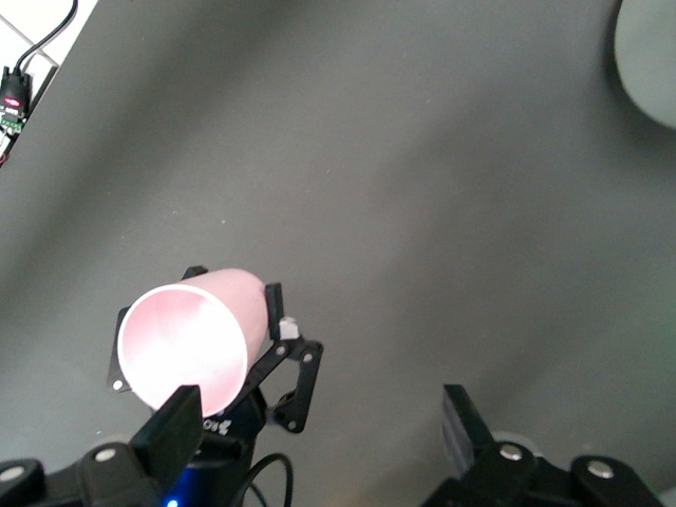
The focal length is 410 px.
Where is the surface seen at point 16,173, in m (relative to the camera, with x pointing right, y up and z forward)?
(-0.503, 0.126, 0.627)

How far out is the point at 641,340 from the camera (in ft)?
2.054

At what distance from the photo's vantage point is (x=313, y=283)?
0.643 metres

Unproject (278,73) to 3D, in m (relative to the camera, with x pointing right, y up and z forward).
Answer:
(-0.084, 0.244, 0.545)

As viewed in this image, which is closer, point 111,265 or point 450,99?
point 450,99

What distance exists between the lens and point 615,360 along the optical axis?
25.23 inches

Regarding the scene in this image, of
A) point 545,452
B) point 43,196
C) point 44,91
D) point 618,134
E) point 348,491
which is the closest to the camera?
point 618,134

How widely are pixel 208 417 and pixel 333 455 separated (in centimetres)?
56.5

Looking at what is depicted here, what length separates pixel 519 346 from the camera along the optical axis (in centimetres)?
64.7

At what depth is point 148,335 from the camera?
9.40 inches

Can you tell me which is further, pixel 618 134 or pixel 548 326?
pixel 548 326

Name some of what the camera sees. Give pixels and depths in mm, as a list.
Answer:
- cup [195, 337]: 259 mm

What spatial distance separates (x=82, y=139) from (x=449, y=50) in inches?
21.05

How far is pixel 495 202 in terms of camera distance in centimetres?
57.6

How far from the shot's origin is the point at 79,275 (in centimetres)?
67.8

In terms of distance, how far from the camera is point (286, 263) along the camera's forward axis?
0.636 meters

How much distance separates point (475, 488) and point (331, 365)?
619 millimetres

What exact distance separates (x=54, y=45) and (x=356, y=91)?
42.1cm
